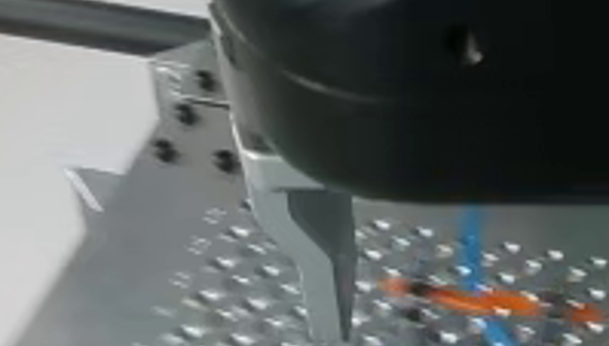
Pixel (93, 335) sits 37.6 centimetres from the camera.
In this image, the depth of pixel (521, 274) is roughly 39.7 centimetres.
The vector from pixel (19, 267) to pixel (93, 335) has a length of 105.2 centimetres.
From the viewpoint of this photo, pixel (19, 267) is 137.8 centimetres away.
Taking pixel (374, 301) as the reference, pixel (4, 304) is farther away by 94.1 centimetres.
Between pixel (56, 240) and pixel (237, 221), the one that lies farther from the camera is pixel (56, 240).
